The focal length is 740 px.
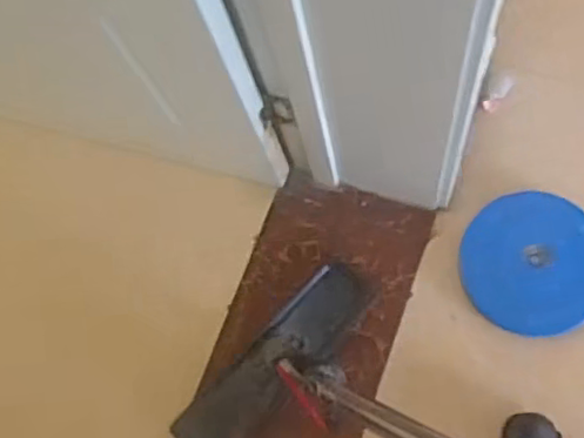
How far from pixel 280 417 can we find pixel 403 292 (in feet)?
1.012

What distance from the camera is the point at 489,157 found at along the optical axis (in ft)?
4.514

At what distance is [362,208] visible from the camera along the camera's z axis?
4.537 ft

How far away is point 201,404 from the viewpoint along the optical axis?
1.327 metres

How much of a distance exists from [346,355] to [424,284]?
189 mm

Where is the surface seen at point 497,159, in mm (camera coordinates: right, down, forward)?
(387, -112, 1371)

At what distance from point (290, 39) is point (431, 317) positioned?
65.2 cm

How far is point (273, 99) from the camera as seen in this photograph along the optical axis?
1.109 m

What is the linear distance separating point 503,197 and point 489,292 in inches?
6.95

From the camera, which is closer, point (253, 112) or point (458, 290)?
point (253, 112)

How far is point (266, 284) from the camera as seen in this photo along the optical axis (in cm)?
136.6

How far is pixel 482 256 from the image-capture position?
1327 millimetres

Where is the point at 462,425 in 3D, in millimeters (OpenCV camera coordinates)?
(276, 334, 1202)

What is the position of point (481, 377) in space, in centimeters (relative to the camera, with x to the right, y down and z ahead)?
(32.1, 26.8, 125.2)

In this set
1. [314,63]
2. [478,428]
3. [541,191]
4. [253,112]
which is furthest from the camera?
[541,191]

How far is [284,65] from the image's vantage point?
0.927 metres

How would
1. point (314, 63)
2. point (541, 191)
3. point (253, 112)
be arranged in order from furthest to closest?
point (541, 191)
point (253, 112)
point (314, 63)

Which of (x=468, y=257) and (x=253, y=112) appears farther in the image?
(x=468, y=257)

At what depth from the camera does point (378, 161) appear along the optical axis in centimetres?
137.7

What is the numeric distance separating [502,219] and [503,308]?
0.160 meters

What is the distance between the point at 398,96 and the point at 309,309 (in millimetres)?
417

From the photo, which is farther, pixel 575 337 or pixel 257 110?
pixel 575 337

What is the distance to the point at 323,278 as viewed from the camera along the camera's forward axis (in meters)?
1.356
